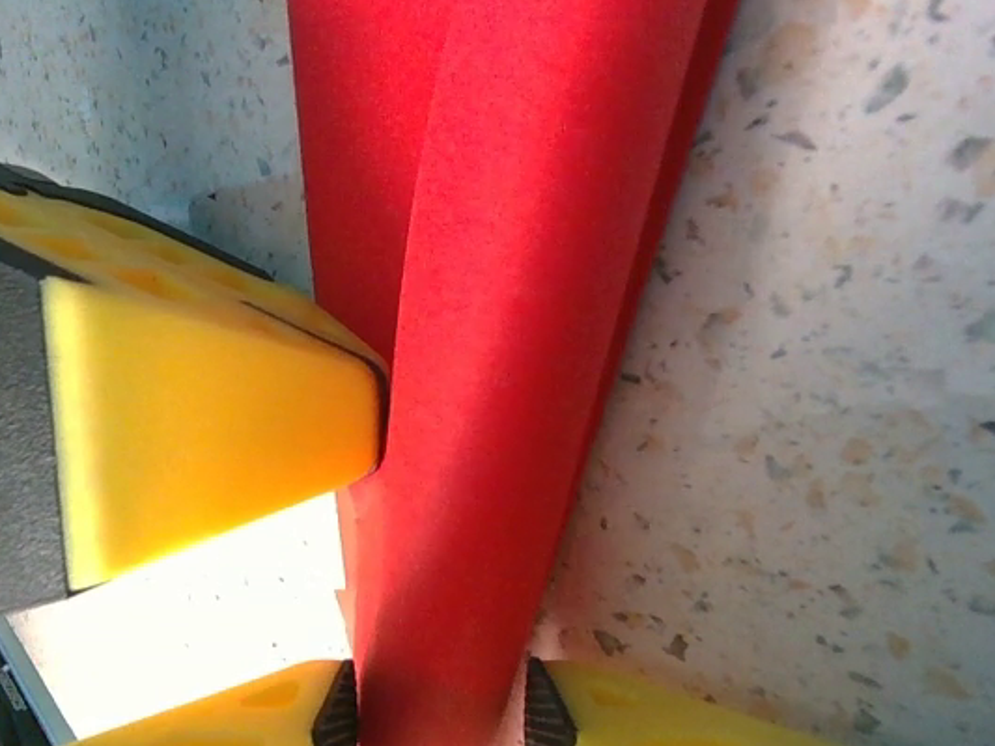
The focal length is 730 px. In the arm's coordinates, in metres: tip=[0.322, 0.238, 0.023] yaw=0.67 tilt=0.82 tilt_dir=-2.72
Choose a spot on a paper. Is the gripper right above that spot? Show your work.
Paper: at (484, 344)
Where the gripper would land: (441, 696)
Offset right in the image ≈ 0.011 m
Offset up in the image ≈ 0.048 m
Image right, in the arm's axes = (cos(yaw), sin(yaw)) = (cos(0.67), sin(0.67)) = (0.784, 0.621)
Image up, in the arm's axes = (-sin(yaw), cos(yaw)) = (-0.621, 0.784)
Move = offset right · image right + offset up · image up = 0.011 · (0.784, 0.621) + 0.048 · (-0.621, 0.784) = (-0.021, 0.044) m
Goal = tip + move = (0.322, 0.238) + (-0.021, 0.044) = (0.301, 0.282) m
Length of the move = √((-0.021)² + 0.044²) = 0.049 m
Lined up (within 0.02 m)? 0.049 ≥ 0.02, so no
